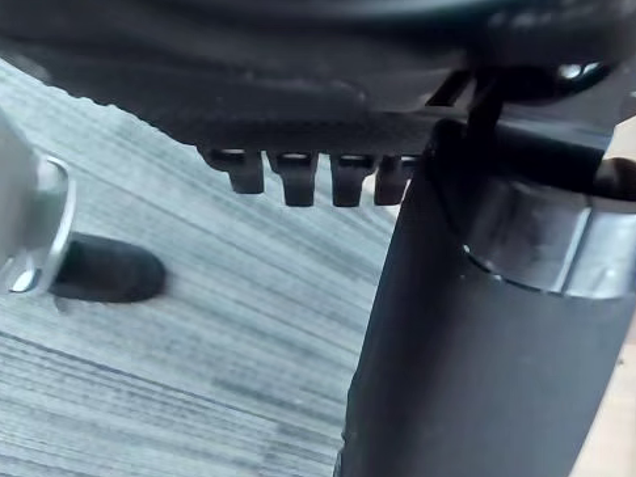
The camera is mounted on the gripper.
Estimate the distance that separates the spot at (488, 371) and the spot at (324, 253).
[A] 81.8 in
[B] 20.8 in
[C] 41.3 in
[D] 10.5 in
[B]
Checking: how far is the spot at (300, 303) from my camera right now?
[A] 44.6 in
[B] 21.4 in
[B]
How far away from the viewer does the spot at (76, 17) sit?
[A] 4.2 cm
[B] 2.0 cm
[A]
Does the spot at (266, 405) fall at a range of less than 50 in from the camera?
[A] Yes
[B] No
[A]
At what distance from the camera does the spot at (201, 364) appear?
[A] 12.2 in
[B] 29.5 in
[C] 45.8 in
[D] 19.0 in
[D]
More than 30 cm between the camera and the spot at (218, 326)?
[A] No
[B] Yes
[B]
